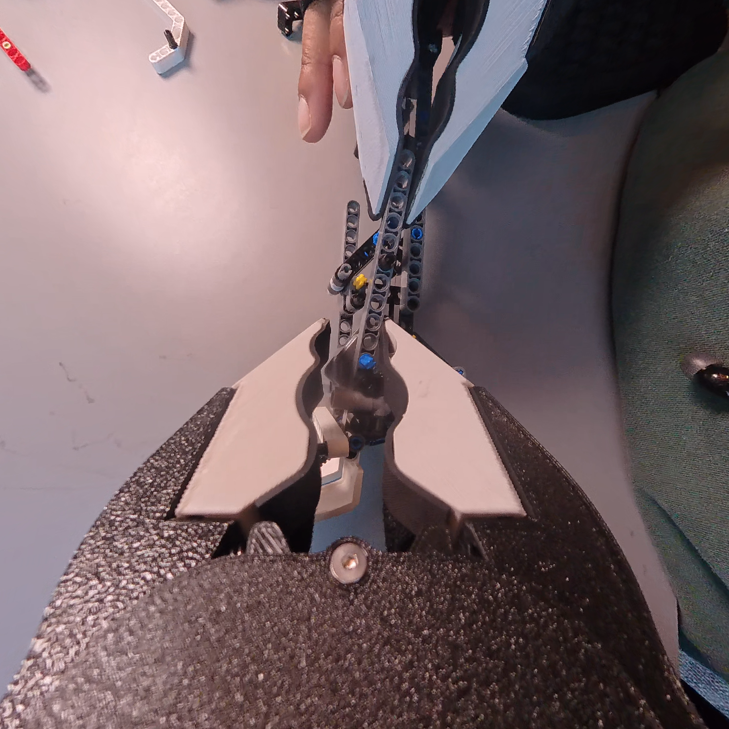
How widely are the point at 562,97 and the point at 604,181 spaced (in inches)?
2.47

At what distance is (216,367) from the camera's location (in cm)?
19.0

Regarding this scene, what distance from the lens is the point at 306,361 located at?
106 mm

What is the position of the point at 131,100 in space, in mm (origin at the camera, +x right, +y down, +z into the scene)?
(-162, -183, 217)

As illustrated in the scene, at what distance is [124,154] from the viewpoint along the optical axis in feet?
0.689

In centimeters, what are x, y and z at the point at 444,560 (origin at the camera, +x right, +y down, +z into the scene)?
(1.3, 3.2, 5.3)

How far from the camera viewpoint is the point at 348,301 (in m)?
0.146

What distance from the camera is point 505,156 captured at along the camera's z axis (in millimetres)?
223

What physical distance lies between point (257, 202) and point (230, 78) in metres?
0.100

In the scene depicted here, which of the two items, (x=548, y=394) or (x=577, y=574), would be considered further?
(x=548, y=394)

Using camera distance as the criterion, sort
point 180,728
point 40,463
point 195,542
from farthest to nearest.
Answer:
point 40,463 > point 195,542 > point 180,728

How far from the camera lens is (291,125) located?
0.721 ft

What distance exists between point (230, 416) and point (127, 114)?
0.853ft

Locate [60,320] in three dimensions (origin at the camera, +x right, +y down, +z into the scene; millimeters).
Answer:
(-183, -27, 190)

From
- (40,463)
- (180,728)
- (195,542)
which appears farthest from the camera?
(40,463)

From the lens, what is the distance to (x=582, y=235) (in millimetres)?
215

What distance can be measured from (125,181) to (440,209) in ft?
0.683

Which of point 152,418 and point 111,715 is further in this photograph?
point 152,418

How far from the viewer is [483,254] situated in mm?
210

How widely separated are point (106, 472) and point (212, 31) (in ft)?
1.015

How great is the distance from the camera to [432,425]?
0.275 ft

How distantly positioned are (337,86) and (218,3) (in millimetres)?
211
